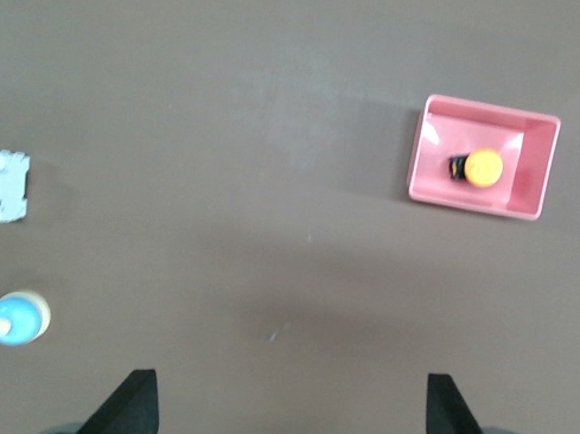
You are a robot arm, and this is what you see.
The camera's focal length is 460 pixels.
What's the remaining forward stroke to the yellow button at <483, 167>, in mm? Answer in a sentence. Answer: The axial distance from the jaws to the yellow button at <483, 167> is 316 millimeters.
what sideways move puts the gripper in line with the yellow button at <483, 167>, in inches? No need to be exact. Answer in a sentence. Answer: Measured sideways from the fingers, the position of the yellow button at <483, 167> is 7 inches to the right.
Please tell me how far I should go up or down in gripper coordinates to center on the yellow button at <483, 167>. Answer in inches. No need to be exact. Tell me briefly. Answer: It's 3 inches up.
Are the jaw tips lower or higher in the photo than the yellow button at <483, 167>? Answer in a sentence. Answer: The jaw tips are lower in the photo.
